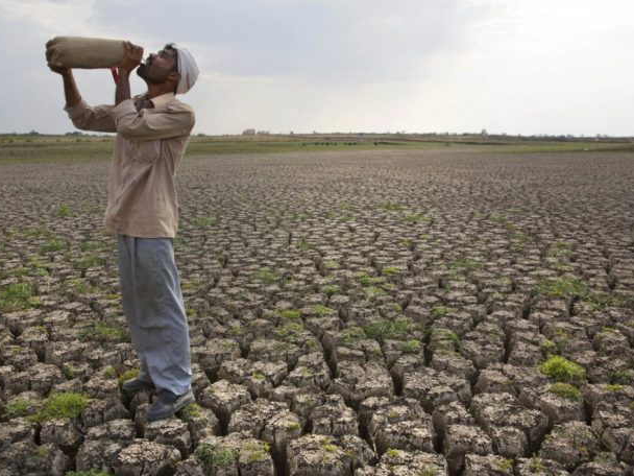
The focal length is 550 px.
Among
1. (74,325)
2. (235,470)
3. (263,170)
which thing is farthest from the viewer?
(263,170)

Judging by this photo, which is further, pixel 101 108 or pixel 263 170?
pixel 263 170

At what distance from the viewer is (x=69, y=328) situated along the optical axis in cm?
361

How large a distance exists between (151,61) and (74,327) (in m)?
2.03

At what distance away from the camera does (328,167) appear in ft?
73.5

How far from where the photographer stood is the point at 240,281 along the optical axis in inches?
189

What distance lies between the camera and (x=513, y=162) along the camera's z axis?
25.7m

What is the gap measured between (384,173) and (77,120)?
1636 cm

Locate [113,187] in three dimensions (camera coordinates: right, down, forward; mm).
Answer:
(-950, -236, 2534)

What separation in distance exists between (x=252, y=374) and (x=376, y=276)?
228 centimetres

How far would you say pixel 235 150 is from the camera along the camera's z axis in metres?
43.4

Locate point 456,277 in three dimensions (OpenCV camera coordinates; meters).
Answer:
(1.23, 0.35, 4.89)

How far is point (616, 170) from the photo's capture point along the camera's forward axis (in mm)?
19085

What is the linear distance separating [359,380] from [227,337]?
3.34 ft

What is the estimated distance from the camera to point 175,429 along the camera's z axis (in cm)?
236

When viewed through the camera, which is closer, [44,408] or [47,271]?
[44,408]

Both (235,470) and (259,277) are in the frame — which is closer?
(235,470)

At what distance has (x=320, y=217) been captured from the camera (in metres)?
8.55

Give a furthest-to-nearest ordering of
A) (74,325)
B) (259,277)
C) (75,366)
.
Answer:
(259,277) > (74,325) > (75,366)

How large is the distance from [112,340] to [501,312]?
2.62m

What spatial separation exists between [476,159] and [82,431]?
28.9 metres

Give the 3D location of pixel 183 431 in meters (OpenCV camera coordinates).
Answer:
(-0.58, 0.83, 2.35)

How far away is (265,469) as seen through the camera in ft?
6.98
